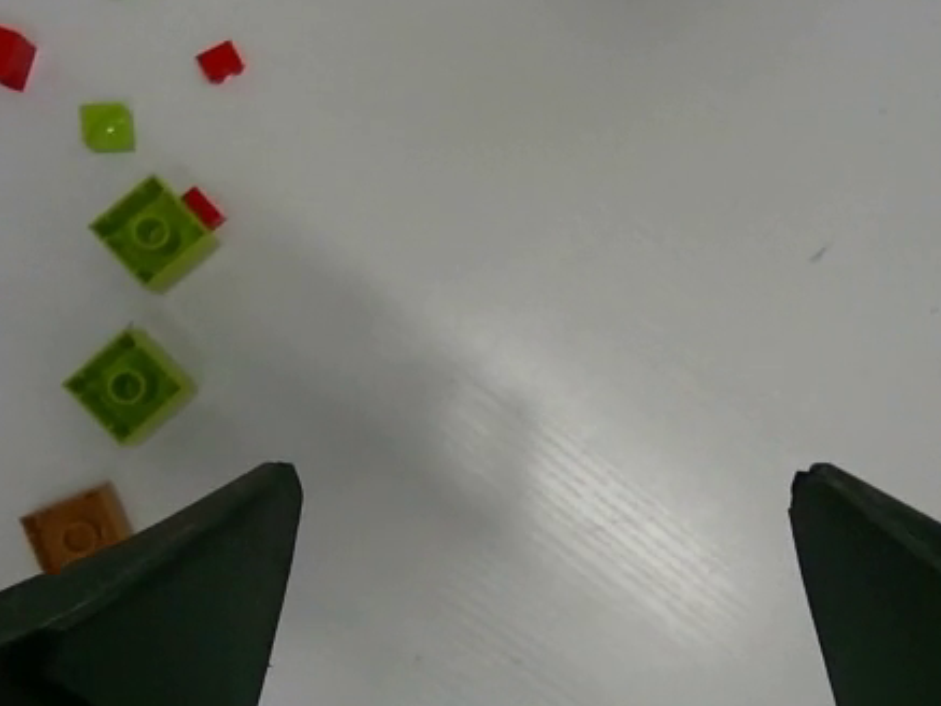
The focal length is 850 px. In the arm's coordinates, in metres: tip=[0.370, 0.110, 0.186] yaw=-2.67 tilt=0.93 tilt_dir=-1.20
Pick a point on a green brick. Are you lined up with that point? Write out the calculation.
Green brick: at (151, 231)
Where the gripper would land if lowered vertically: (478, 448)
Gap right in the picture ≈ -0.125 m
Gap up in the picture ≈ 0.084 m
Picture right, in the arm's axes = (cos(yaw), sin(yaw)) = (cos(-2.67), sin(-2.67)) = (-0.891, -0.454)
Picture up, in the arm's axes = (-sin(yaw), cos(yaw)) = (0.454, -0.891)
Move = gap right × picture right + gap up × picture up = -0.125 × (-0.891, -0.454) + 0.084 × (0.454, -0.891) = (0.150, -0.018) m
New position = tip + move = (0.370, 0.110) + (0.150, -0.018) = (0.520, 0.092) m
Distance to move = √(0.150² + (-0.018)²) = 0.151 m
Lined up (within 0.02 m)? 0.151 ≥ 0.02, so no
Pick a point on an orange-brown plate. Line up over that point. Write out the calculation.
Orange-brown plate: at (72, 528)
Where the gripper would land if lowered vertically: (478, 448)
Gap right in the picture ≈ -0.155 m
Gap up in the picture ≈ -0.029 m
Picture right, in the arm's axes = (cos(yaw), sin(yaw)) = (cos(-2.67), sin(-2.67)) = (-0.891, -0.454)
Picture up, in the arm's axes = (-sin(yaw), cos(yaw)) = (0.454, -0.891)
Move = gap right × picture right + gap up × picture up = -0.155 × (-0.891, -0.454) + (-0.029) × (0.454, -0.891) = (0.125, 0.096) m
New position = tip + move = (0.370, 0.110) + (0.125, 0.096) = (0.495, 0.206) m
Distance to move = √(0.125² + 0.096²) = 0.158 m
Lined up before moving (within 0.02 m)? 0.158 ≥ 0.02, so no
